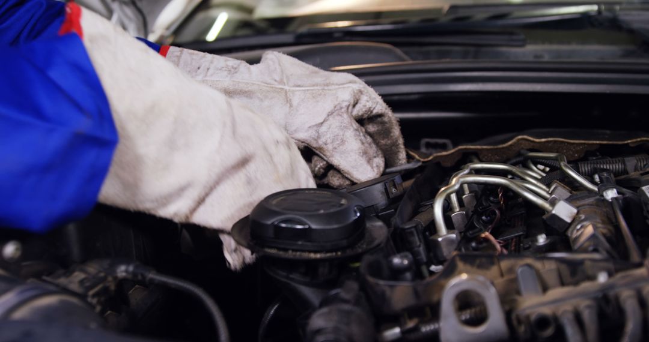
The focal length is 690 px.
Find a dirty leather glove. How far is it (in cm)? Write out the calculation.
Location: (184, 141)
Edges: (81, 25), (254, 204)
Apparent size = sqrt((254 - 81)^2 + (204 - 25)^2) = 249 px
True size: about 22.0 cm
Depth = focal length * true size / apparent size = 690 * 22.0 / 249 = 61.0 cm
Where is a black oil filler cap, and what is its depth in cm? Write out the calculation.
Location: (308, 219)
Edges: (250, 222), (364, 218)
Apparent size = sqrt((364 - 250)^2 + (222 - 218)^2) = 114 px
True size: about 9.5 cm
Depth = focal length * true size / apparent size = 690 * 9.5 / 114 = 57.5 cm
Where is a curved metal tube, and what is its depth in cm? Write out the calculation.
Location: (485, 181)
Edges: (432, 202), (542, 198)
Apparent size = sqrt((542 - 432)^2 + (202 - 198)^2) = 110 px
True size: about 10.8 cm
Depth = focal length * true size / apparent size = 690 * 10.8 / 110 = 67.7 cm
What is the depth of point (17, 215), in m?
0.519
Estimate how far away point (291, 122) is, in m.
0.781
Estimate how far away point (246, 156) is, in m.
0.647
